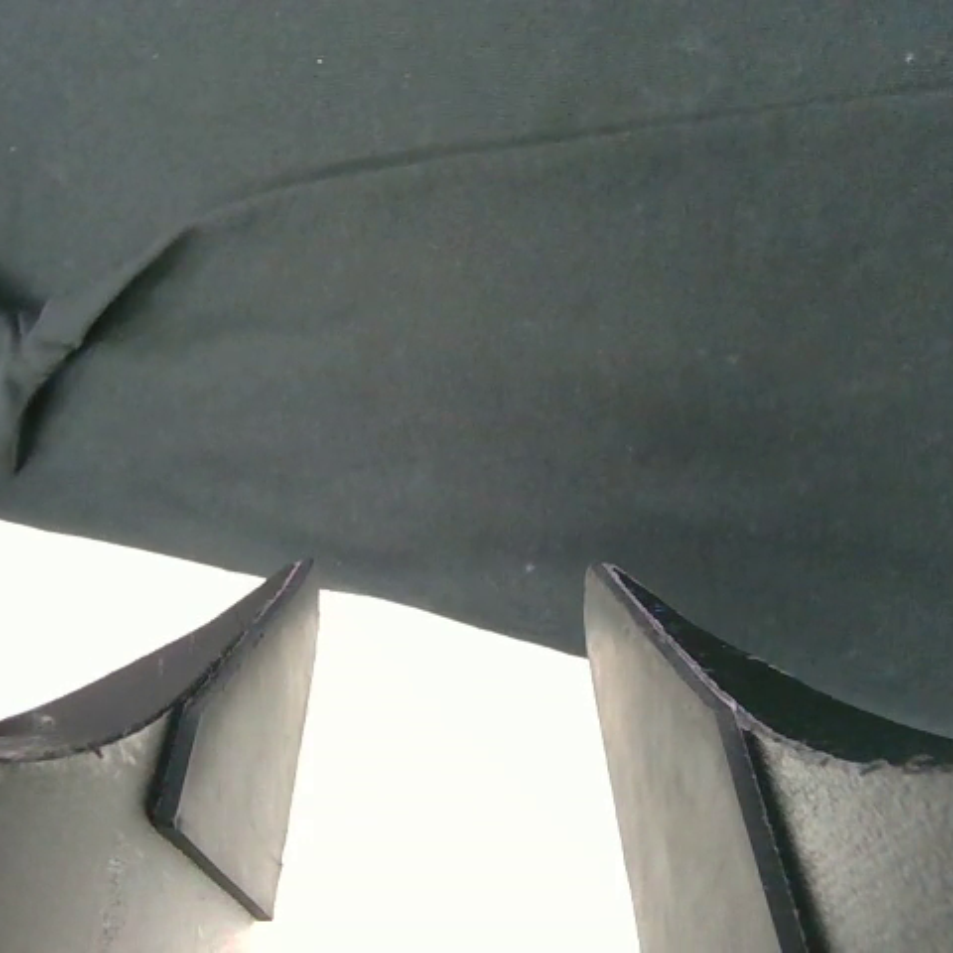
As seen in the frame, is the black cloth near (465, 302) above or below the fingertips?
above
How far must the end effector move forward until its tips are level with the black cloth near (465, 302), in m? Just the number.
0.081
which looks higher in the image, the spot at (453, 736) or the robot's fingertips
the robot's fingertips
